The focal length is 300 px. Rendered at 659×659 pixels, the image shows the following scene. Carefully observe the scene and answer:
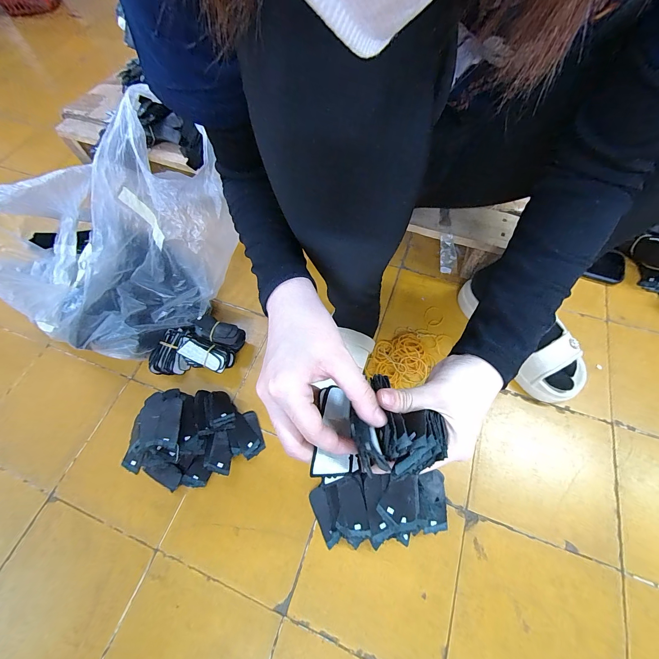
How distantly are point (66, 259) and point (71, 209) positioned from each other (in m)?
0.085

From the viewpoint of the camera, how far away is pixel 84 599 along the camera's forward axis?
408 mm

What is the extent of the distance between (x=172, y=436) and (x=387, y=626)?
37.5cm

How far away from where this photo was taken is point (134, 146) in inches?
17.35

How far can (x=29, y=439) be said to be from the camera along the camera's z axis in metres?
0.508

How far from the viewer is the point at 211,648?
0.382 meters

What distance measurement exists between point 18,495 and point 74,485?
8.9 centimetres

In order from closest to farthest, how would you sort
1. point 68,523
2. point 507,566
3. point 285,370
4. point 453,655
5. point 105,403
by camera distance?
point 285,370 < point 453,655 < point 507,566 < point 68,523 < point 105,403

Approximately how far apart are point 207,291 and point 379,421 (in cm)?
44.2

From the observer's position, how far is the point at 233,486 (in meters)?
0.458

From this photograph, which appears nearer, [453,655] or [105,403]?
[453,655]

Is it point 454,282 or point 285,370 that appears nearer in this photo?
point 285,370

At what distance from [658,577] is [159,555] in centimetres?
66.2

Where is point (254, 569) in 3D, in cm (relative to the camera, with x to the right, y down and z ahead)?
(-10.3, 32.8, 41.3)

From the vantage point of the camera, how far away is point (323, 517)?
1.410ft

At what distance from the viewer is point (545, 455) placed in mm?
462

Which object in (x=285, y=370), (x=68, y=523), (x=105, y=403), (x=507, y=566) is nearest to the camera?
(x=285, y=370)

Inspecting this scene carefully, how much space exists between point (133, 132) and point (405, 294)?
1.686 ft

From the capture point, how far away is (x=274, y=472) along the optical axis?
467 mm

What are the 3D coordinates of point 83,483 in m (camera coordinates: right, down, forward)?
(-0.384, 0.241, 0.472)

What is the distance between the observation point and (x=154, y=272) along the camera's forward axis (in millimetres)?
522

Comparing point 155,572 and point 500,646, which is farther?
point 155,572

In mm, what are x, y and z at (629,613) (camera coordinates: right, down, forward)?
(373, 353, 374)
